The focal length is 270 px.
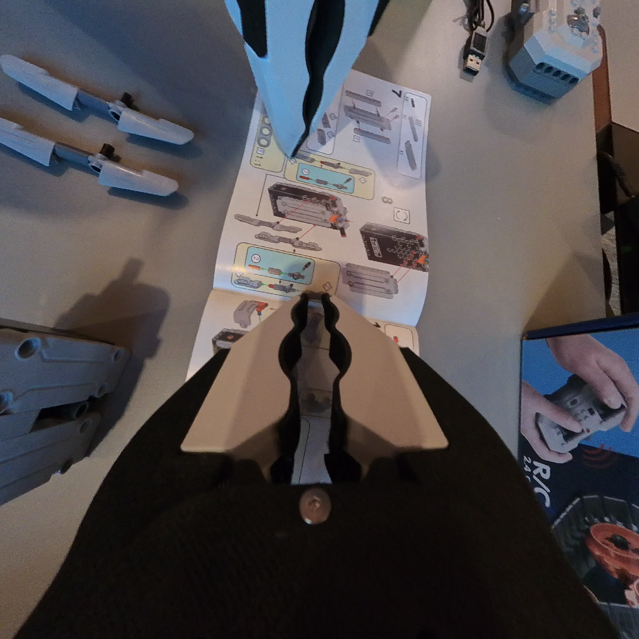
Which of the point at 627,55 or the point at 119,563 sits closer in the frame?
the point at 119,563

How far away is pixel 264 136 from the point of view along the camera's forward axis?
172mm

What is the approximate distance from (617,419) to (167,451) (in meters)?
0.188

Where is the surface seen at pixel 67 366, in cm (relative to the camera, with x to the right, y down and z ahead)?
(-9.0, 1.7, 9.6)

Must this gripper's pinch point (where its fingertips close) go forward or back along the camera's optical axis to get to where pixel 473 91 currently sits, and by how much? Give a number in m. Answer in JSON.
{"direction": "forward", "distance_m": 0.067}

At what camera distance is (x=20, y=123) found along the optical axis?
14.5 cm

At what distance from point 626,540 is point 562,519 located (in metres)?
0.027

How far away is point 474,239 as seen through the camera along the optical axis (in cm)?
19.5

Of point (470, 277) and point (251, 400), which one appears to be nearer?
point (251, 400)

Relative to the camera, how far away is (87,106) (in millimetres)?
154

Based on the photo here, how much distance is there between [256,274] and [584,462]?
0.197 metres

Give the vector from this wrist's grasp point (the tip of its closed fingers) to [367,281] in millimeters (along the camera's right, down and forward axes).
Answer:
(32, -10, 14)

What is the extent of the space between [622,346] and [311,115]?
0.198m

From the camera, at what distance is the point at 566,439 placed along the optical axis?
0.478 feet

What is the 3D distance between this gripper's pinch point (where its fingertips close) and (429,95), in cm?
19.0

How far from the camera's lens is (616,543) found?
0.117m

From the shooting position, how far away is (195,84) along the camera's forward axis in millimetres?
171

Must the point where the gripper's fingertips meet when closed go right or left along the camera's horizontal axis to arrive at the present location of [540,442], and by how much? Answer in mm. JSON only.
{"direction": "right", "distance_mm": 132}

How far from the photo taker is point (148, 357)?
0.455 feet

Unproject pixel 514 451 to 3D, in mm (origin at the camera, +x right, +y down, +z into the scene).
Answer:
(125, 84, 172)

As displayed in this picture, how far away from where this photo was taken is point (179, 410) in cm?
7.3

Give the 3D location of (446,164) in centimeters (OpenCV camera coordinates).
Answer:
(9.5, -11.6, 20.1)

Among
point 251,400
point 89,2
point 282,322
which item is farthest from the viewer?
point 89,2

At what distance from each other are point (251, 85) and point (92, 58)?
9.2 cm

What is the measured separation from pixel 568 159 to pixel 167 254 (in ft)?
1.064

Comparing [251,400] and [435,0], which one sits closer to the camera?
[251,400]

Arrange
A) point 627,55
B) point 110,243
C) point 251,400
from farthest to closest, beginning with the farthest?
point 627,55
point 110,243
point 251,400
